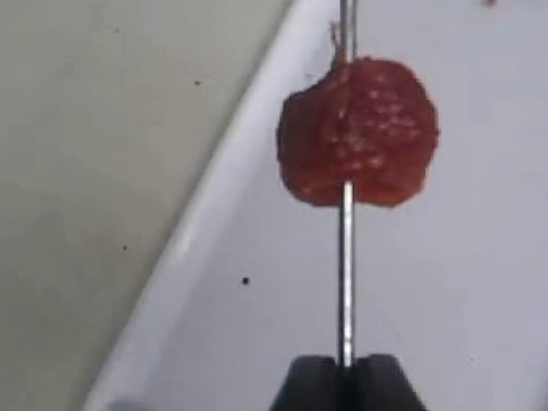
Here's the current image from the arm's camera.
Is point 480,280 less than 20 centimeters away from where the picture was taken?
no
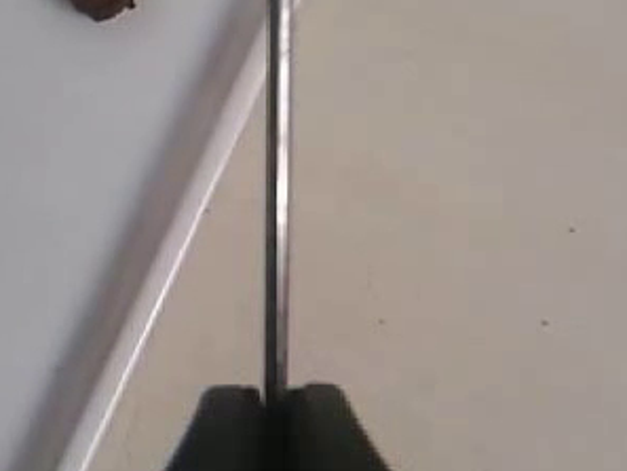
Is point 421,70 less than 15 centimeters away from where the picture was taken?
no
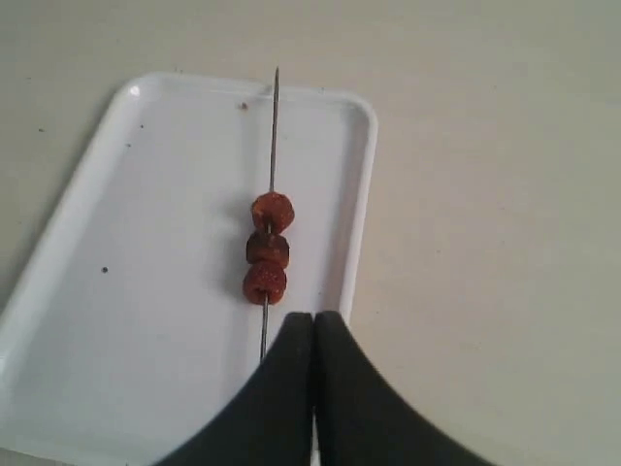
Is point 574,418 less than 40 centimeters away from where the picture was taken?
yes
